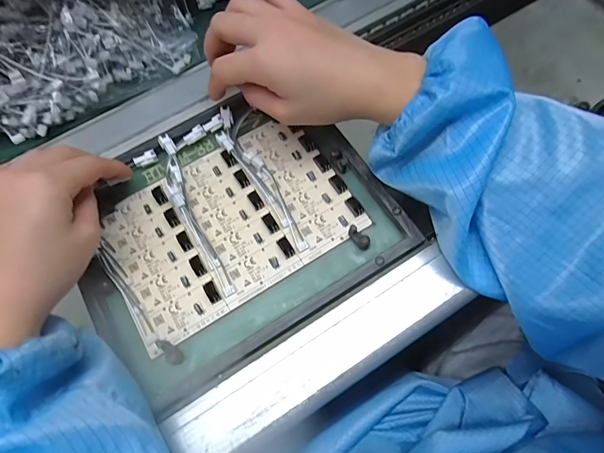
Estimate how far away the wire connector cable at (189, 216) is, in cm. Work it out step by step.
Edges: (158, 138), (224, 297)
Actual size ≈ 13.7 cm
Apparent size = √((224 − 158)² + (297 − 138)²) = 172 px
Focal length ≈ 380 px
Depth = focal length × actual size / apparent size = 380 × 13.7 / 172 = 30.3 cm
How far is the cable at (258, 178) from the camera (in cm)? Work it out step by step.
Edges: (244, 114), (301, 252)
Actual size ≈ 12.4 cm
Apparent size = √((301 − 244)² + (252 − 114)²) = 149 px
Depth = focal length × actual size / apparent size = 380 × 12.4 / 149 = 31.6 cm
